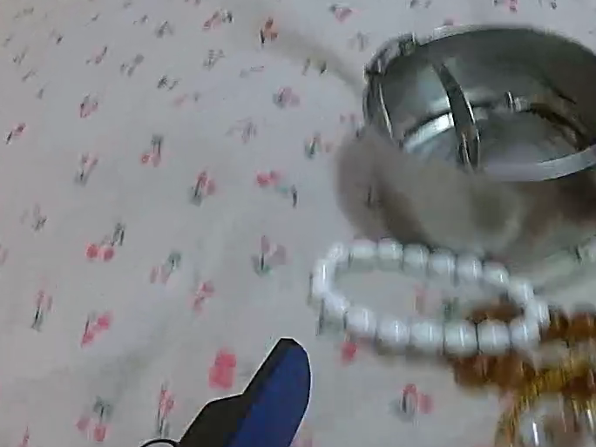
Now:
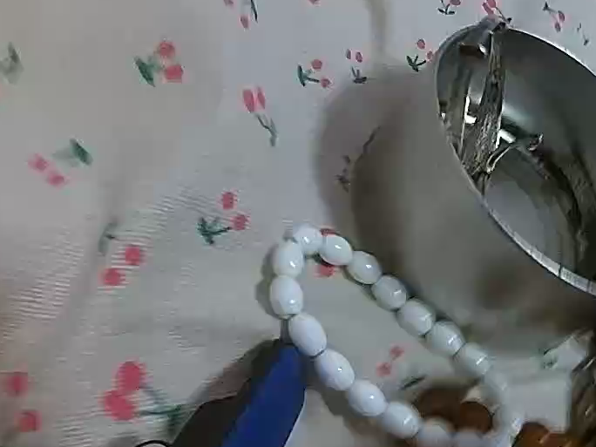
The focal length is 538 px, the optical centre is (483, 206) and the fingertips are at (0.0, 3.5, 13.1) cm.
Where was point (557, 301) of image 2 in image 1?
[543, 202]
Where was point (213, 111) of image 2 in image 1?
[242, 198]
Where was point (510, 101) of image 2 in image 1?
[470, 87]
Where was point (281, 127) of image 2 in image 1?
[302, 189]
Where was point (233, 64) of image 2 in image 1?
[246, 166]
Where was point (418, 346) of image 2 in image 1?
[444, 284]
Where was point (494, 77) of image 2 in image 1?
[445, 79]
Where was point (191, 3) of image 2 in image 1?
[210, 144]
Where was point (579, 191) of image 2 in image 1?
[574, 118]
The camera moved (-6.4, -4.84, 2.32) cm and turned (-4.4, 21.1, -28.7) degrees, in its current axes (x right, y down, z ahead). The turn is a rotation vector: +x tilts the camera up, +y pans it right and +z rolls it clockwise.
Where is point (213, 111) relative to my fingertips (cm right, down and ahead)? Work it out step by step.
Match in image 1: (242, 198)
Lens distortion: significant, but it mostly cancels in the depth
Corrected for the turn = (242, 198) rotated by (4.4, -21.1, 28.7) degrees = (5, -58)
Disparity in x = 5 - 213 = -208 px
Pixels from centre = 5 - 483 = -478 px
Depth = (focal length × move right - pixels from centre × move ahead) / disparity = (538 × (-6.4) - (-478) × 2.32) / (-208) = (-3443.2 - (-1108.96)) / (-208) = -2334.24 / (-208) = 11.2 cm
Right of the camera ≈ -6.3 cm
Down from the camera ≈ -2.2 cm
Offset = (right, down, depth) - fingertips = (-6.3, -2.2, 11.2) - (0.0, 3.5, 13.1) = (-6.3, -5.7, -1.9) cm
Is that point where the fingertips would close? no
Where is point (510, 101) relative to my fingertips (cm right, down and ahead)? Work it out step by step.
Match in image 1: (470, 87)
Lens distortion: small
Corrected for the turn = (470, 87) rotated by (4.4, -21.1, 28.7) degrees = (344, -6)
Disparity in x = 344 - 510 = -166 px
Pixels from centre = 344 - 483 = -139 px
Depth = (focal length × move right - pixels from centre × move ahead) / disparity = (538 × (-6.4) - (-139) × 2.32) / (-166) = (-3443.2 - (-322.48)) / (-166) = -3120.72 / (-166) = 18.8 cm
Right of the camera = (x - centre x) × depth / focal length = (510 - 483) × 18.8 / 538 = 0.9 cm
Down from the camera = (y - centre y) × depth / focal length = (101 - 206) × 18.8 / 538 = -3.7 cm
Offset = (right, down, depth) - fingertips = (0.9, -3.7, 18.8) - (0.0, 3.5, 13.1) = (0.9, -7.2, 5.7) cm
Is that point where the fingertips would close? no
